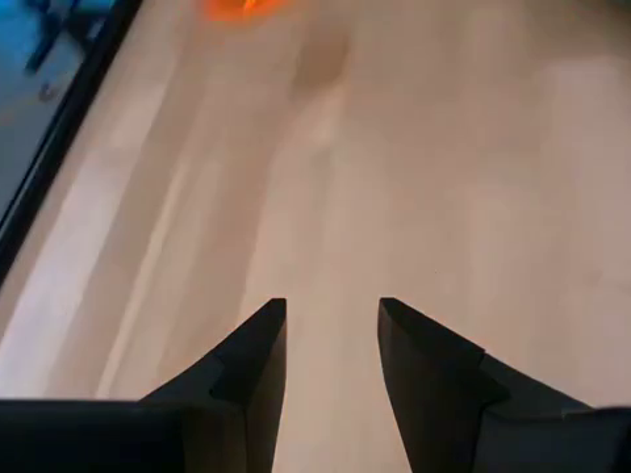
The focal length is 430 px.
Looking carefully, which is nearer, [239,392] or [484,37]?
[239,392]

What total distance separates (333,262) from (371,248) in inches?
1.01

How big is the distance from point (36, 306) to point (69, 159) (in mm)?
158

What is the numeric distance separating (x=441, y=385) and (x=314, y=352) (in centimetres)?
18.7

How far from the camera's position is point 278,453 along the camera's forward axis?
231 mm

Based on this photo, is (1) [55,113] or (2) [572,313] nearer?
(2) [572,313]

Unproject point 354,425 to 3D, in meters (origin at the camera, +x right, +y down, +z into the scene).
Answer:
(0.020, 0.101, 0.228)

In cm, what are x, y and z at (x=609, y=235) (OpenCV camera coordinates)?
(15.8, 0.0, 23.7)

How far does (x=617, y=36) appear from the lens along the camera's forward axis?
11.64 inches

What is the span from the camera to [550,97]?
288 mm

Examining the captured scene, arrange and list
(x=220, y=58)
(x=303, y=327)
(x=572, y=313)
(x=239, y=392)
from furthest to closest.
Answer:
1. (x=220, y=58)
2. (x=303, y=327)
3. (x=572, y=313)
4. (x=239, y=392)

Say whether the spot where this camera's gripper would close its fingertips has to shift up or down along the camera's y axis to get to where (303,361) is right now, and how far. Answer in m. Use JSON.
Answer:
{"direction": "down", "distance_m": 0.054}

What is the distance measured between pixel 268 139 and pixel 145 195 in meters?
0.116

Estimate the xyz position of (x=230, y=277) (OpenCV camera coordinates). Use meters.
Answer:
(-0.059, 0.029, 0.293)

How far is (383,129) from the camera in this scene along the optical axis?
1.040 ft

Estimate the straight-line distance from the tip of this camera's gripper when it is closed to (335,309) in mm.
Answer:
154

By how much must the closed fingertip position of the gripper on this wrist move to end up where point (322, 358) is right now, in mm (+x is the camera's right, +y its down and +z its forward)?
(0, 51, 140)

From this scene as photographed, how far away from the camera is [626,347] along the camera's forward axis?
8.40 inches

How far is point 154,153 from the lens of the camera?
379mm

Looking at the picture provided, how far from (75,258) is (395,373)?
333 mm

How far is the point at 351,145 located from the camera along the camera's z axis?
0.318 meters

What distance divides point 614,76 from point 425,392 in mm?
296

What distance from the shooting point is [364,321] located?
253 millimetres

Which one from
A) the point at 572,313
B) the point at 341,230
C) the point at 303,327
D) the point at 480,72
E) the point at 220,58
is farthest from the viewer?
the point at 220,58

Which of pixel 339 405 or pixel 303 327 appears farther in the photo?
pixel 303 327

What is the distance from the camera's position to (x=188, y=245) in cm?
31.8

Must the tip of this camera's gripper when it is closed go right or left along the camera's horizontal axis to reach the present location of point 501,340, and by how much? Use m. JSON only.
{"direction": "right", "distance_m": 0.094}
